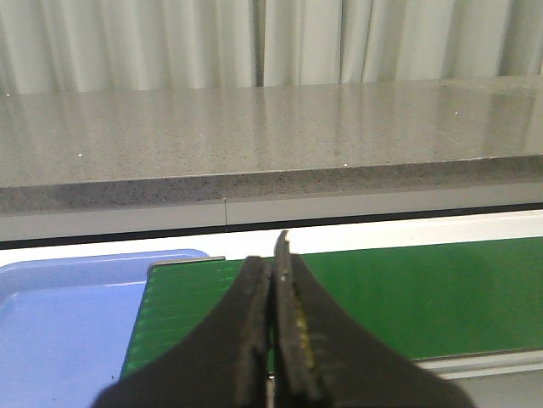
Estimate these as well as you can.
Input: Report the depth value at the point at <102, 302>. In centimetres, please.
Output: The depth is 47.9 centimetres.
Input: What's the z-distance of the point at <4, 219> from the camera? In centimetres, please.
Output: Around 57.5 centimetres.
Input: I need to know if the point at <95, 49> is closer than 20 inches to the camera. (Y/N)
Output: N.
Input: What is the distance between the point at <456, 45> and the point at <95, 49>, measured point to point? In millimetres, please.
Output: roughly 966 millimetres
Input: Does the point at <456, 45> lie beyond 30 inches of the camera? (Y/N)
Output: Y.
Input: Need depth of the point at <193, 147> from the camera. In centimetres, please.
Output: Looks like 68.8 centimetres.
